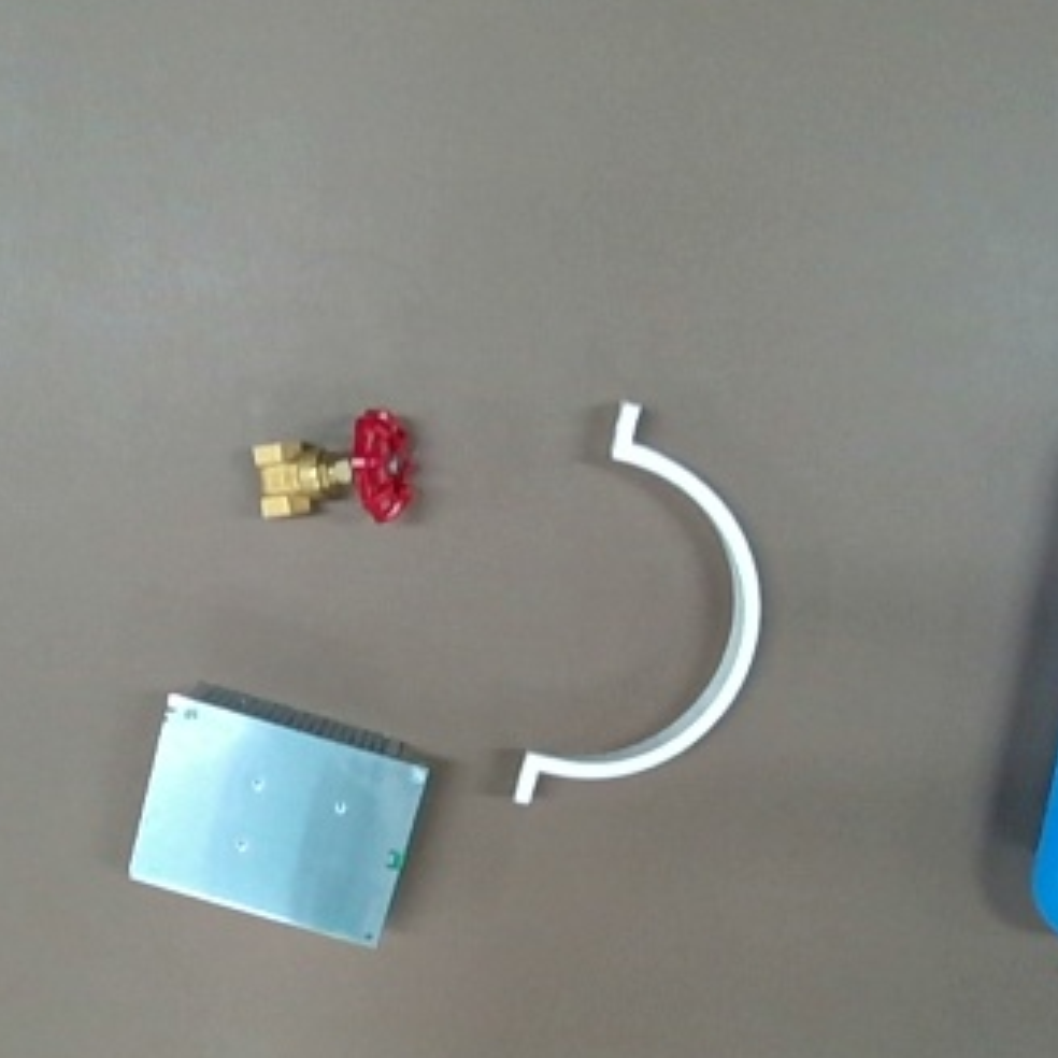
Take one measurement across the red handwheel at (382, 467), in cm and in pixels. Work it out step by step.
Actual size ≈ 5.0 cm
Edge pixels: (382, 411), (382, 520)
Size in pixels = 520 − 411 = 109 px
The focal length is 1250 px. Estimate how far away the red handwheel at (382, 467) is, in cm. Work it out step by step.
Distance = focal length × actual size / size in pixels = 1250 × 5.0 / 109 = 57.3 cm
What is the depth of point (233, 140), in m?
0.579
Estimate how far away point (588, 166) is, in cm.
57.1
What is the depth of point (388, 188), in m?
0.579
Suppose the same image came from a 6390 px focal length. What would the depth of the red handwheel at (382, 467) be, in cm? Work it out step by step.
Distance = focal length × actual size / size in pixels = 6390 × 5.0 / 109 = 293.1 cm
